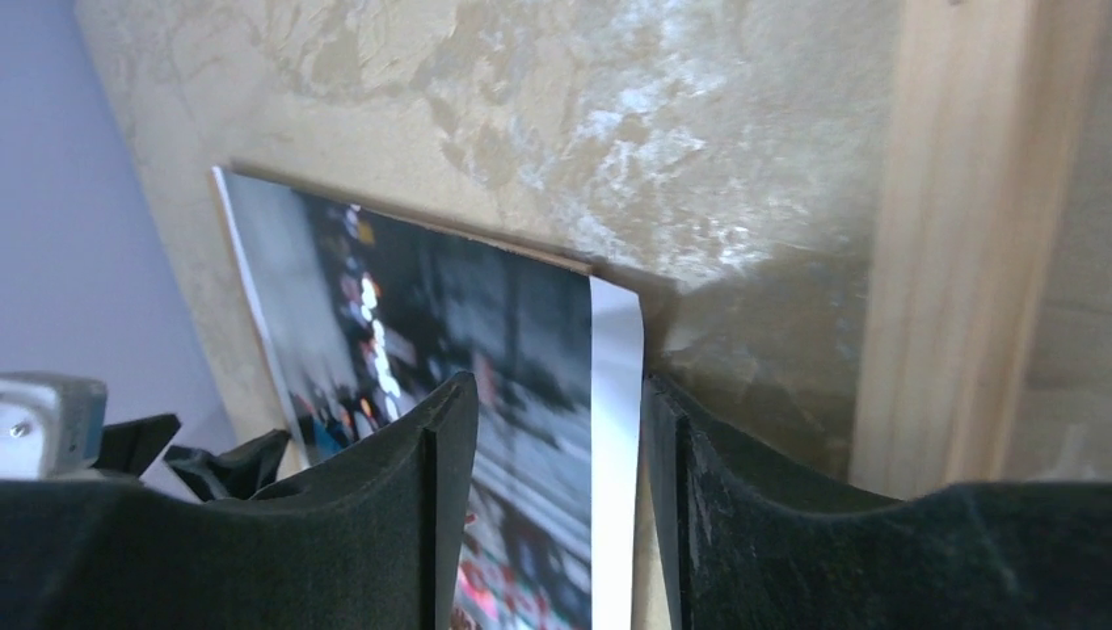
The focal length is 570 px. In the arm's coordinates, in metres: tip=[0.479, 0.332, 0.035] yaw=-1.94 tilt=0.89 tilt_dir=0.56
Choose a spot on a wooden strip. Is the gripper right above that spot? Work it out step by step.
Wooden strip: pixel (994, 66)
Spot straight below the gripper: (598, 364)
Offset right in the picture ~ 0.074 m
Offset up in the picture ~ 0.076 m
Picture right, in the arm's axes = (cos(yaw), sin(yaw)) = (cos(-1.94), sin(-1.94)) = (-0.361, -0.933)
Picture up, in the arm's axes = (-sin(yaw), cos(yaw)) = (0.933, -0.361)
Move = offset right * picture right + offset up * picture up = 0.074 * (-0.361, -0.933) + 0.076 * (0.933, -0.361) = (0.044, -0.096) m
New position = tip + move = (0.479, 0.332) + (0.044, -0.096) = (0.523, 0.236) m
Length of the move = sqrt(0.044**2 + (-0.096)**2) = 0.106 m
Lined up (within 0.02 m)? 0.106 >= 0.02, so no
